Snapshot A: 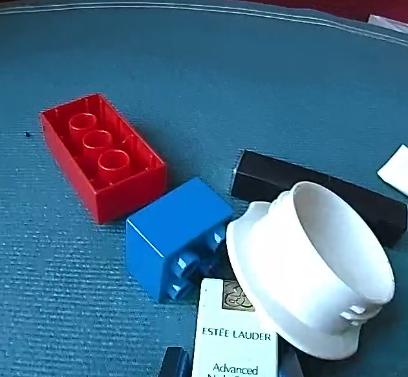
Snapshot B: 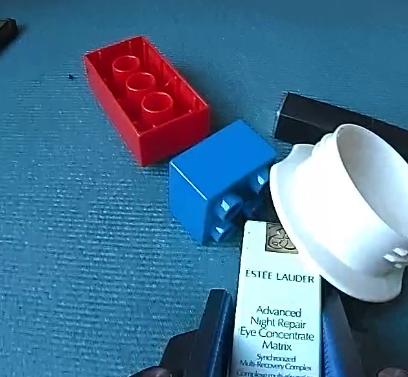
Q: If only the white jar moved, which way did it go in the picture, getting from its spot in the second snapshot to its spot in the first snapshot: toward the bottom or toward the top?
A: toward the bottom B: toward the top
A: A
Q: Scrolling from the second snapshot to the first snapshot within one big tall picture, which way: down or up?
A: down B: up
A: B
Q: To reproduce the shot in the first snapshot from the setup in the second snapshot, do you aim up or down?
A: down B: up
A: B
